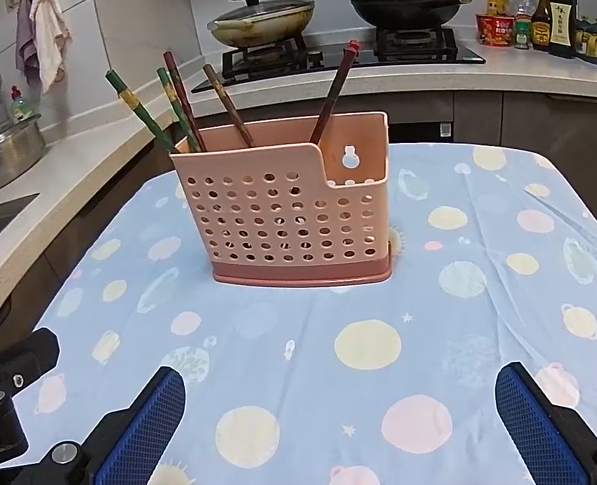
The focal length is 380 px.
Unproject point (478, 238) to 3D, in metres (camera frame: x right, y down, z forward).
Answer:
(0.191, -0.006, 0.383)

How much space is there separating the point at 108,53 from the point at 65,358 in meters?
0.81

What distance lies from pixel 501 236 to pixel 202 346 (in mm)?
325

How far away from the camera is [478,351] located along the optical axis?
0.27 m

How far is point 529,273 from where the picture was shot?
32.7 cm

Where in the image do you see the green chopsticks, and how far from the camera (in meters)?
[140, 109], 0.285 meters

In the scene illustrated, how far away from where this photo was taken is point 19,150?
0.77m

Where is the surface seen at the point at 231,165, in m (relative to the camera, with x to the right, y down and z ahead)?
(-0.055, -0.063, 0.307)

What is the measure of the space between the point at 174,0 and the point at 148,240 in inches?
42.59

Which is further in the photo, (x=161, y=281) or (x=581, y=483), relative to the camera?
(x=161, y=281)

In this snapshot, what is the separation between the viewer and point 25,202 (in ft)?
1.97

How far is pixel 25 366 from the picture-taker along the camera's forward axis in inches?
4.69

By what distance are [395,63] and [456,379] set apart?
805 mm

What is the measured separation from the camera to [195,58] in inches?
51.47

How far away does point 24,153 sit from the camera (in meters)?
0.78

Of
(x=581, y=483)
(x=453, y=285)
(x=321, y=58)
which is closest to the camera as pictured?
(x=581, y=483)

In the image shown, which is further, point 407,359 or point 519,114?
point 519,114

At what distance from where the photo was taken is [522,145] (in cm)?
81.2
